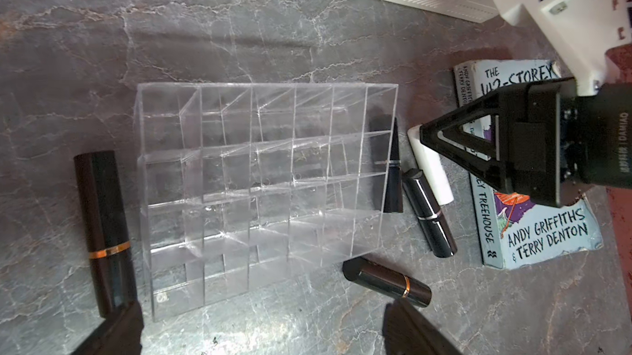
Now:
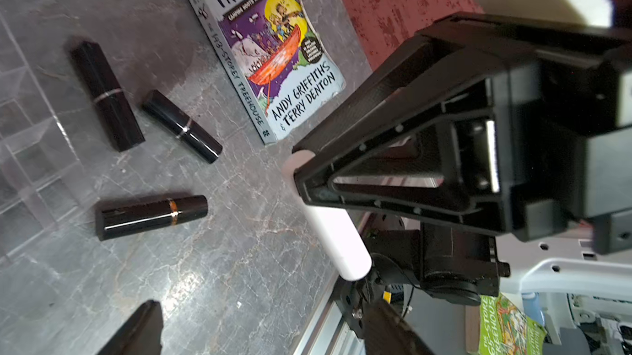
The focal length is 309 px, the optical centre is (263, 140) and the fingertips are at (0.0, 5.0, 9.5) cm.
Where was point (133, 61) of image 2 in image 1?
[405, 139]
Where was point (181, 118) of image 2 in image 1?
[434, 204]
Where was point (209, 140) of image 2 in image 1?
[449, 235]
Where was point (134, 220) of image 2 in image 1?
[376, 275]
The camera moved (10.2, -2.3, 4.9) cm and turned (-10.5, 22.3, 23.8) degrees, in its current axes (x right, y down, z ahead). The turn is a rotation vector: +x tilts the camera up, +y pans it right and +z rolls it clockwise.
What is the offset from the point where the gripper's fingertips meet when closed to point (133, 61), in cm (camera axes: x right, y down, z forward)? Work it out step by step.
Match in image 1: (405, 139)
Lens distortion: small
With the camera's turn undone = (405, 139) rotated by (10.5, -22.3, -23.8) degrees = (258, 55)
Shift in x = 258 - 133 = 125 px
Pixels from centre = 258 - 263 = -5 px
Depth = (focal length · move right - pixels from centre · move ahead) / shift = (309 · 10.2 - (-5) · 4.9) / 125 = (3151.8 - (-24.5)) / 125 = 3176.3 / 125 = 25.4 cm
Right of the camera ≈ -10.7 cm
Down from the camera ≈ -6.1 cm
Offset = (right, down, depth) - fingertips = (-10.7, -6.1, 25.4) - (0.0, 5.0, 9.5) = (-10.7, -11.1, 15.9) cm
If I closed now, would that point be between the fingertips? no
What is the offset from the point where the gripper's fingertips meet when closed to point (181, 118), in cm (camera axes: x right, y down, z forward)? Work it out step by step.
Match in image 1: (434, 204)
Lens distortion: small
With the camera's turn undone = (434, 204) rotated by (10.5, -22.3, -23.8) degrees = (300, 101)
Shift in x = 300 - 181 = 119 px
Pixels from centre = 300 - 263 = 37 px
Depth = (focal length · move right - pixels from centre · move ahead) / shift = (309 · 10.2 - 37 · 4.9) / 119 = (3151.8 - 181.3) / 119 = 2970.5 / 119 = 25.0 cm
Right of the camera ≈ -6.6 cm
Down from the camera ≈ -1.6 cm
Offset = (right, down, depth) - fingertips = (-6.6, -1.6, 25.0) - (0.0, 5.0, 9.5) = (-6.6, -6.6, 15.5) cm
If I closed now, would that point be between the fingertips? no
